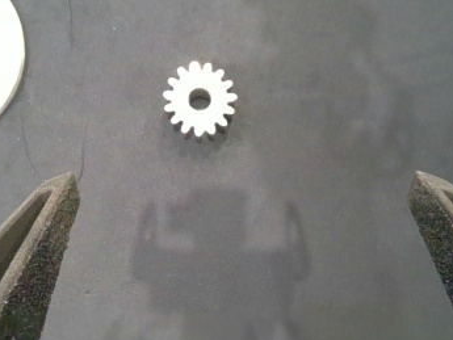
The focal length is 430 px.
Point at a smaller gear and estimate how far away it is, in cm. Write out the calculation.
Position in the image: (200, 97)
Opposite edges: (182, 133), (213, 72)
Size in pixels = √((213 − 182)² + (133 − 72)²) = 68 px
True size ≈ 4.6 cm
Distance from the camera = focal length × true size / size in pixels = 430 × 4.6 / 68 = 29.1 cm
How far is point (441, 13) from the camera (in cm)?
31.3
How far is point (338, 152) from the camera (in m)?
0.318
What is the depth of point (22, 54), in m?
0.314
